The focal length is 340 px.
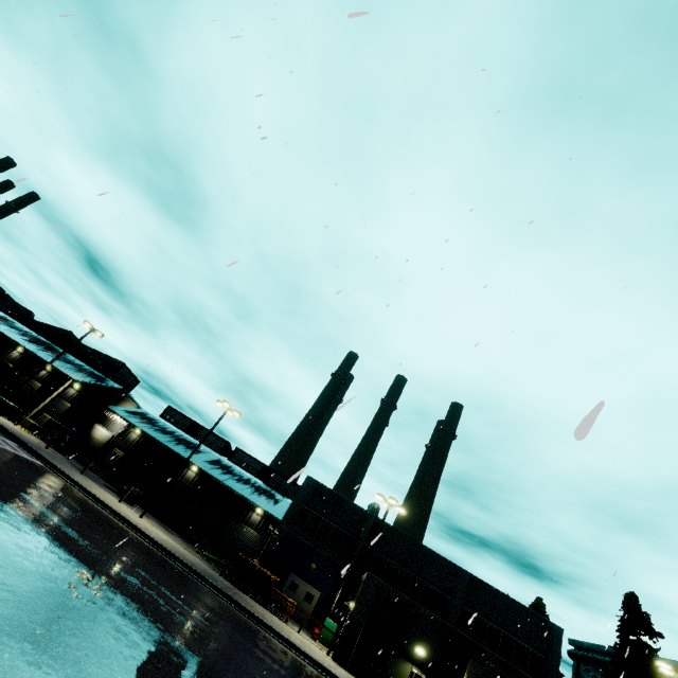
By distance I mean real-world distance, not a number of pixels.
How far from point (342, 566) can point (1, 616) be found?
2923 cm

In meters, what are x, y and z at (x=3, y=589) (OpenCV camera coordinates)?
(-6.30, 4.71, 6.37)

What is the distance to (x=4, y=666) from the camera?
185 inches

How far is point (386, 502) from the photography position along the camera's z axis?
86.8ft

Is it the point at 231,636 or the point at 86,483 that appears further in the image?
the point at 86,483

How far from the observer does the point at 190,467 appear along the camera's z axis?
40.9 m

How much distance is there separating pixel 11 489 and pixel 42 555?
5.42m

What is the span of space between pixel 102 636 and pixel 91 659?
3.77ft

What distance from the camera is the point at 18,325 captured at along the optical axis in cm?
4281

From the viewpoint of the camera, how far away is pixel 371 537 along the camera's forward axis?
1232 inches

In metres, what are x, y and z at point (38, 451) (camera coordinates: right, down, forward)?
(-20.07, 7.54, 22.66)

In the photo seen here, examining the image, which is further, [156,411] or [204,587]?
[156,411]

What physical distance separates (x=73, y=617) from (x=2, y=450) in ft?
51.9

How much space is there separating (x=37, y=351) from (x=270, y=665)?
39582 mm

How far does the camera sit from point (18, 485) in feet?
44.0

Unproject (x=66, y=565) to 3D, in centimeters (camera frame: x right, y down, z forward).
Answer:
(-744, 617, 924)

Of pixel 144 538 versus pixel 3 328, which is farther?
pixel 3 328

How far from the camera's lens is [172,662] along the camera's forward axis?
26.1 ft

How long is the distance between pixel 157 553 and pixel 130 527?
2.97 m

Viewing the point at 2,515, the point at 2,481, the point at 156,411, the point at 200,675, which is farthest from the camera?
the point at 156,411

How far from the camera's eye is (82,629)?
680cm

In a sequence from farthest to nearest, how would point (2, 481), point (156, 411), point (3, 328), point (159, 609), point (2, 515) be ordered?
point (156, 411)
point (3, 328)
point (2, 481)
point (159, 609)
point (2, 515)

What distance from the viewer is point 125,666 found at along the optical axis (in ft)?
21.6
